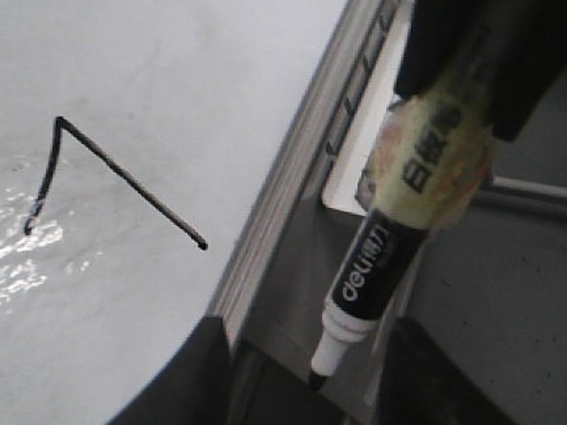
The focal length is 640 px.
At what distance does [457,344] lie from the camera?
42.51 inches

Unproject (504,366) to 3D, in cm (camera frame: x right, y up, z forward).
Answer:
(35.4, -24.6, 103.9)

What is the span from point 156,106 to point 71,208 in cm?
5.7

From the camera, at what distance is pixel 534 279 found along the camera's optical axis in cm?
108.9

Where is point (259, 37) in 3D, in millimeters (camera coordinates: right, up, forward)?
(-11, 85, 310)

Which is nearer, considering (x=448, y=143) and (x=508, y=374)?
(x=448, y=143)

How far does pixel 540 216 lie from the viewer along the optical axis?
1.135 metres

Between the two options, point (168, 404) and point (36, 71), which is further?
point (36, 71)

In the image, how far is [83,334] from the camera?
25.8 centimetres

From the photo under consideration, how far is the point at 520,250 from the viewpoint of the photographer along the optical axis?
1.120 m

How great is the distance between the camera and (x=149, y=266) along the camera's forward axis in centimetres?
27.3

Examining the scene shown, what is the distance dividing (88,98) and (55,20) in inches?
1.33

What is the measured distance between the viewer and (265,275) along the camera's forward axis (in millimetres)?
299

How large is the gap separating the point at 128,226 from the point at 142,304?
0.032 metres

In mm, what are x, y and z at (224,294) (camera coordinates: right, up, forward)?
(-26, -36, 287)

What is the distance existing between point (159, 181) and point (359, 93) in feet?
0.800

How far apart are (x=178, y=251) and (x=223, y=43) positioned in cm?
10.0

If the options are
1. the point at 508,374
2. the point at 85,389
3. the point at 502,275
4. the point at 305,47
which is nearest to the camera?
the point at 85,389

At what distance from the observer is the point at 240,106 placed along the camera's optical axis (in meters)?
0.302

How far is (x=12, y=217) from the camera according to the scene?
0.818ft

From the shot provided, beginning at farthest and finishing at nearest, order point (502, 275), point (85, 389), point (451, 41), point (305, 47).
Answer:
point (502, 275)
point (305, 47)
point (85, 389)
point (451, 41)

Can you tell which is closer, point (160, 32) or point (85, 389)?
point (85, 389)

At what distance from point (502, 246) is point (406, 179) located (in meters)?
1.057
